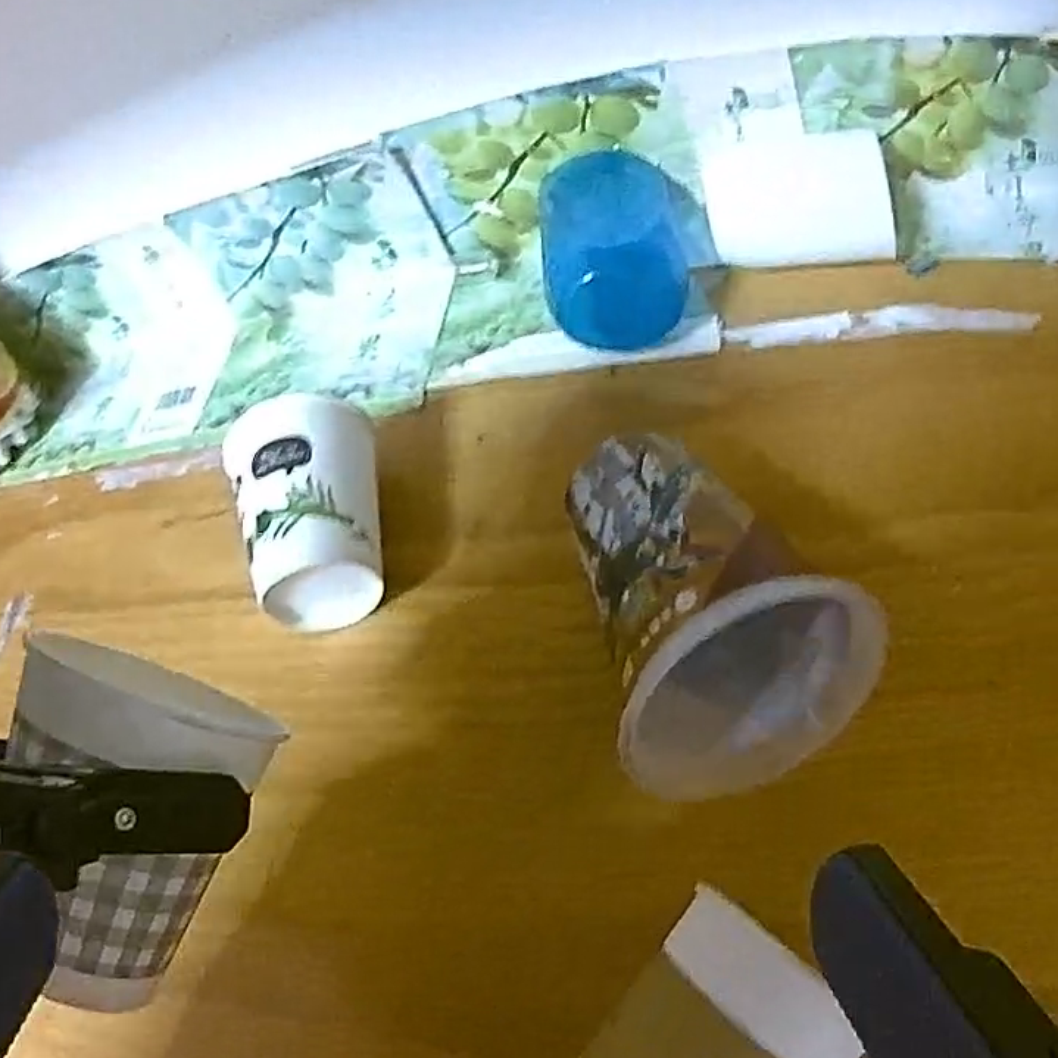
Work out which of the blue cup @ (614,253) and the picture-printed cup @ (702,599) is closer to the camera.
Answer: the picture-printed cup
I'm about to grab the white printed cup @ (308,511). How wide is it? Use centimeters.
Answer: 5.9 centimeters
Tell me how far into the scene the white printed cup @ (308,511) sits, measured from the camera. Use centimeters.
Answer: 36.1 centimeters
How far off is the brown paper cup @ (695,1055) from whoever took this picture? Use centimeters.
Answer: 19.5 centimeters
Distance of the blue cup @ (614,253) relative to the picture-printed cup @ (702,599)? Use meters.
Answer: 0.209 meters
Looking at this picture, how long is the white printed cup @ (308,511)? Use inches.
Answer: 4.1 inches
